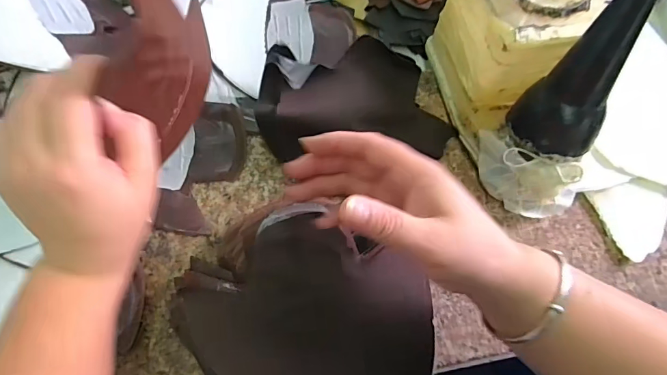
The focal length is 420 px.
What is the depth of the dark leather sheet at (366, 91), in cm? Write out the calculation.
Opposite edges: (257, 123), (450, 124)
True span ≈ 19.0 cm
Span in pixels = √((450 − 257)² + (124 − 123)²) = 193 px
Distance = focal length × true span ÷ span in pixels = 420 × 19.0 ÷ 193 = 41.3 cm
